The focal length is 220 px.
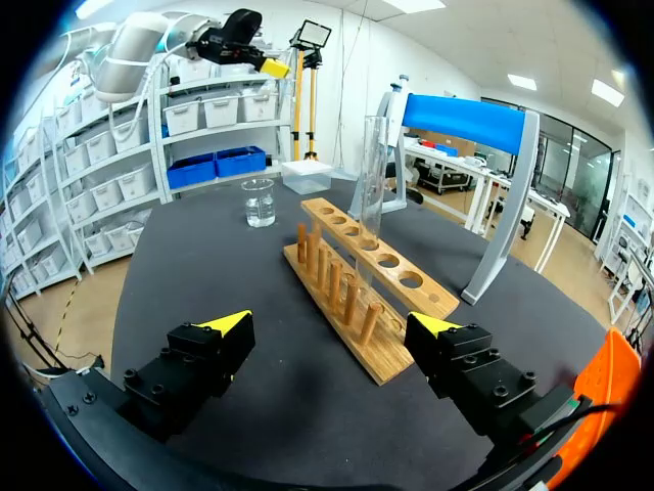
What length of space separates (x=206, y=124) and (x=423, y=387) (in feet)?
5.994

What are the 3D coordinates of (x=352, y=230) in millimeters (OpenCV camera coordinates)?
(24, -9, 249)

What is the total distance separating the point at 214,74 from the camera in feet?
3.939

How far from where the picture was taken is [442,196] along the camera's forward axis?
2.939m

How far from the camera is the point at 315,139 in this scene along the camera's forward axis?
2.374 m

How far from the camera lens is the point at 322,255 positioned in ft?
0.793

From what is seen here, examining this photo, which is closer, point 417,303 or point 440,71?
point 417,303

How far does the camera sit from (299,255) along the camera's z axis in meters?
0.297

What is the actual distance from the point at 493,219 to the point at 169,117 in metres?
3.819

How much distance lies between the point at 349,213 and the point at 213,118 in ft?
4.893

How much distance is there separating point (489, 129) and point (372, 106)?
288.9cm

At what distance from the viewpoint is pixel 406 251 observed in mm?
358

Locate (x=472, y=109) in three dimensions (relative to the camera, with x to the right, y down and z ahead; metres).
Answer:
(0.205, -0.187, 0.221)

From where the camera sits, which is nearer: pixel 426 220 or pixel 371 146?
pixel 371 146

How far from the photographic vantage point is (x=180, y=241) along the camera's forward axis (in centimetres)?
36.0

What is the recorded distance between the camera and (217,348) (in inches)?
2.80

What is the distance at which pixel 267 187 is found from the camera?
384mm

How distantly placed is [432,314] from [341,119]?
2.755 metres

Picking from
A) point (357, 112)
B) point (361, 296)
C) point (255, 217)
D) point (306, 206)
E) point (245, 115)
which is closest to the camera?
point (361, 296)

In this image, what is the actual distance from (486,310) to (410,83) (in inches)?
144.59

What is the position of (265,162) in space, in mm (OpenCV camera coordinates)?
(-548, -633, 1654)

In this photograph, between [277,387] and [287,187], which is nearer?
[277,387]

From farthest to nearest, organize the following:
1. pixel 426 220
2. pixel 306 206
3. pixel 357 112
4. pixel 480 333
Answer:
pixel 357 112 > pixel 426 220 > pixel 306 206 > pixel 480 333
